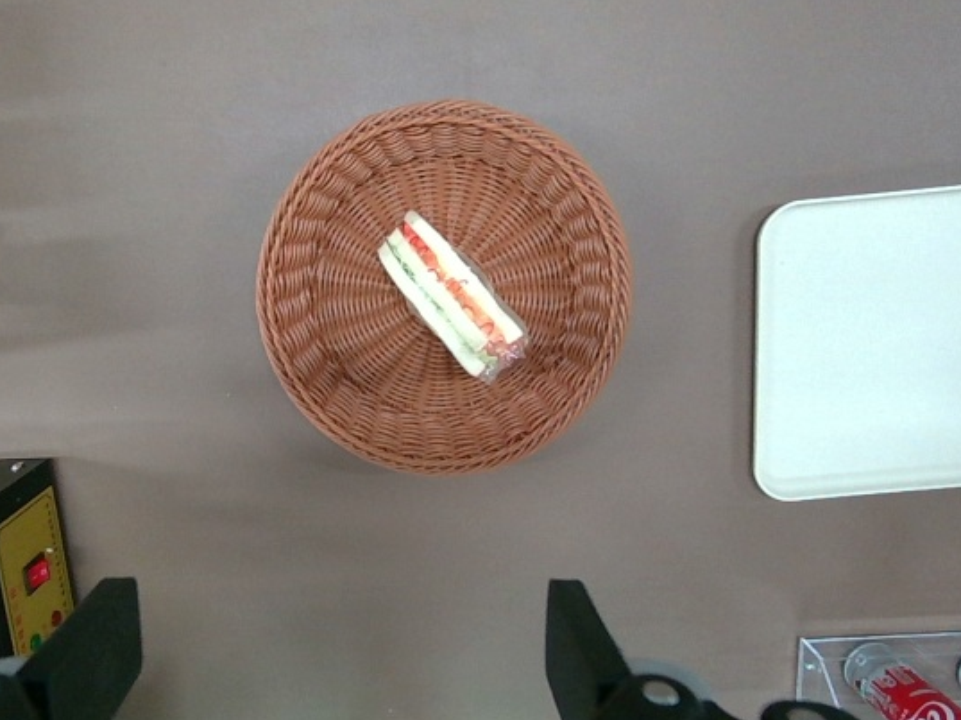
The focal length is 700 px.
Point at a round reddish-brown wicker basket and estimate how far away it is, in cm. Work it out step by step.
Location: (324, 359)
Endpoints: (256, 287), (630, 287)
Apparent size = 630 - 256 = 374 px
Actual size ≈ 29.3 cm
Distance from the camera = focal length · actual size / apparent size = 700 · 29.3 / 374 = 54.8 cm
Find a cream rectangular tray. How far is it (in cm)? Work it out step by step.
Location: (861, 346)
Endpoints: (859, 196), (859, 495)
Apparent size = 495 - 196 = 299 px
Actual size ≈ 26.6 cm
Distance from the camera = focal length · actual size / apparent size = 700 · 26.6 / 299 = 62.3 cm
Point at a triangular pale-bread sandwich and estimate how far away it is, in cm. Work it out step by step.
Location: (451, 294)
Endpoints: (422, 320), (478, 273)
Apparent size = √((478 - 422)² + (320 - 273)²) = 73 px
Actual size ≈ 5.3 cm
Distance from the camera = focal length · actual size / apparent size = 700 · 5.3 / 73 = 50.8 cm
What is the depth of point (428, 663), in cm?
68.0
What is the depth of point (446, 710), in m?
0.691
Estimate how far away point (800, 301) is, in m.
0.594
